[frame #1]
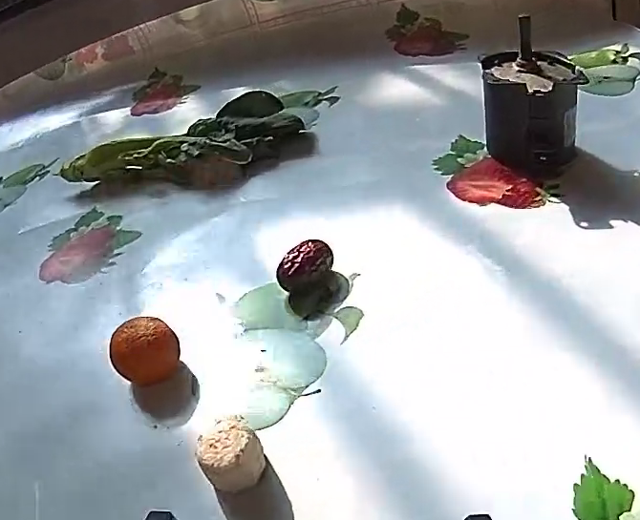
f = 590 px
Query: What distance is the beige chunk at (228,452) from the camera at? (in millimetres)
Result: around 194 mm
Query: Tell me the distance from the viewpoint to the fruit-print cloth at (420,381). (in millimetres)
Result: around 230 mm
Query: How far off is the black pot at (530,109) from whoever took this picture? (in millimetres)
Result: around 315 mm
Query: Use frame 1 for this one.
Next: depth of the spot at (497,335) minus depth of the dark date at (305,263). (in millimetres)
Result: around -37 mm
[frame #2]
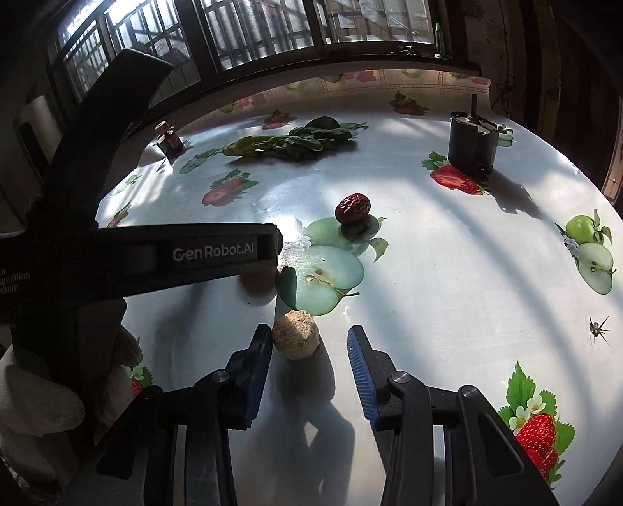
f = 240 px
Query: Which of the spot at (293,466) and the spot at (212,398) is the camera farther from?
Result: the spot at (293,466)
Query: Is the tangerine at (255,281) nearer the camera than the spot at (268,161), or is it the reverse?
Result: the tangerine at (255,281)
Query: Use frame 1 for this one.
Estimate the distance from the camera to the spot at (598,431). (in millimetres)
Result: around 193 mm
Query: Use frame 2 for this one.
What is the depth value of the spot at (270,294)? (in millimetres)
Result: around 157 mm
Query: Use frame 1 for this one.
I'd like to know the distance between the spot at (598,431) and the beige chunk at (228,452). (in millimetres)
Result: around 136 mm
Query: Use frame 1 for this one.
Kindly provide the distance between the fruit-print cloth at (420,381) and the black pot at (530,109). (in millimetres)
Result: around 180 mm
